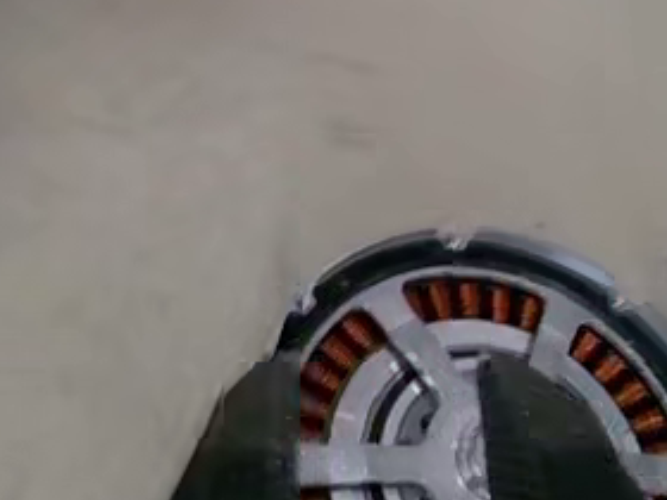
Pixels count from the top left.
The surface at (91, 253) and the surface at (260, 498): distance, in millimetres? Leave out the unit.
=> 120
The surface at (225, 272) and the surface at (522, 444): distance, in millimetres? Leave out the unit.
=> 113
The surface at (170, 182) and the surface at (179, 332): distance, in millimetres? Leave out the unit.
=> 37
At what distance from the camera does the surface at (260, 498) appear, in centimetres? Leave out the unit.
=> 7.6
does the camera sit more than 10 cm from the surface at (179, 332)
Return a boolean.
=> true
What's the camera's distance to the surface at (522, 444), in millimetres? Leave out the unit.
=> 84
